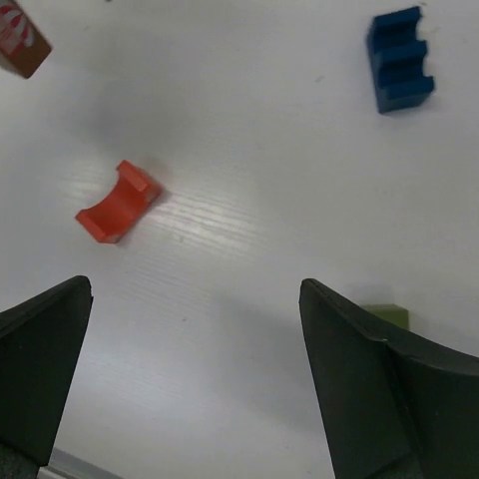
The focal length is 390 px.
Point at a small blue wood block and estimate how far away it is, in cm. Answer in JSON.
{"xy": [395, 50], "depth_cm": 25.8}
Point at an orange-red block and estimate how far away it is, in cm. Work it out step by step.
Position in the image: (110, 220)
Edges: (92, 235), (145, 172)
Size in pixels = √((145 - 92)² + (235 - 172)²) = 82 px
Actual size ≈ 6.1 cm
Distance = focal length × actual size / size in pixels = 390 × 6.1 / 82 = 29.0 cm
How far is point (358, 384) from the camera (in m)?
0.090
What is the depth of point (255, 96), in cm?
30.4
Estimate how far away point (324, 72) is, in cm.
29.4
